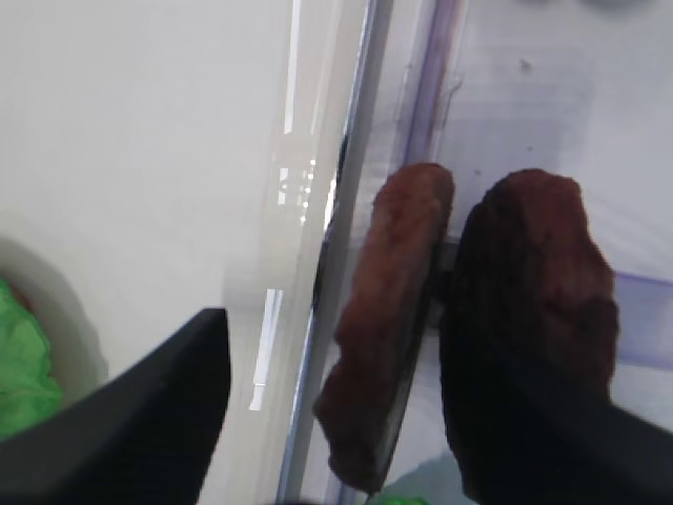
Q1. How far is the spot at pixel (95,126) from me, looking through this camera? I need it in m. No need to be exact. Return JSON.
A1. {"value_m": 0.18}

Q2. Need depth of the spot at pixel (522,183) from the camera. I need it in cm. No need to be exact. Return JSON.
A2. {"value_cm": 13}

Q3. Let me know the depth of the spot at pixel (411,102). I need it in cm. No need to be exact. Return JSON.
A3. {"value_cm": 19}

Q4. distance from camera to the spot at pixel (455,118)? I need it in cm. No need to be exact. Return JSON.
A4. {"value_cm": 19}

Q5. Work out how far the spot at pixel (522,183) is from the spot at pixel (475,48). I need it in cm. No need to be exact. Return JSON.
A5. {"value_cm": 7}

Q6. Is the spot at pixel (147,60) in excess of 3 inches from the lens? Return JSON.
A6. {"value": true}

